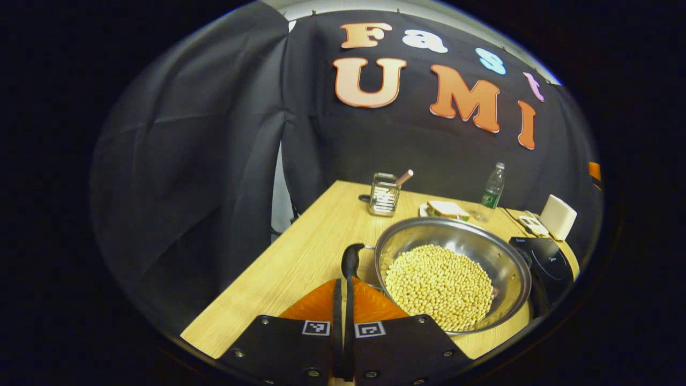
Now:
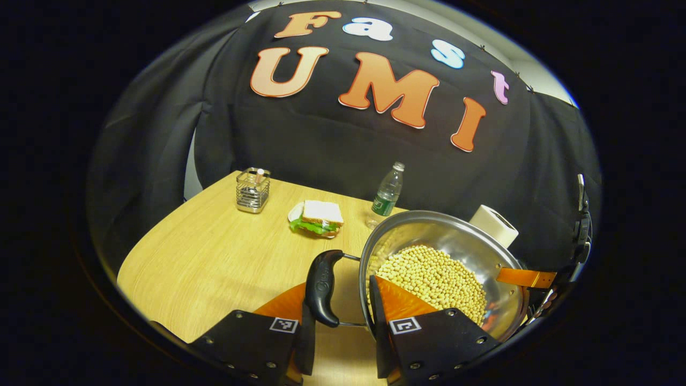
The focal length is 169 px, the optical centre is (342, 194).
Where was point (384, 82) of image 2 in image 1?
[462, 93]
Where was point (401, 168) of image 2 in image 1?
[502, 166]
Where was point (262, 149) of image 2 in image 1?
[359, 158]
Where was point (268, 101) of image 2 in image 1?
[360, 111]
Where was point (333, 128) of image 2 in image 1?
[429, 136]
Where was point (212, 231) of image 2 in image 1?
[359, 237]
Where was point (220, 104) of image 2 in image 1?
[303, 114]
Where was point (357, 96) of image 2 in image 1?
[444, 106]
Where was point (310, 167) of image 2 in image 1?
hidden
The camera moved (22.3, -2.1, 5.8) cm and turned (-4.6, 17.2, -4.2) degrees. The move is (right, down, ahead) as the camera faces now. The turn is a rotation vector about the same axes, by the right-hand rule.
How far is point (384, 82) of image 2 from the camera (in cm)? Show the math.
Match in image 1: (462, 93)
Lens distortion: too large to triangulate
Depth ≈ 47.3 cm
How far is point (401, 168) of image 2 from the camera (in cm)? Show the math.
Match in image 1: (502, 166)
Lens distortion: too large to triangulate
Depth ≈ 41.1 cm
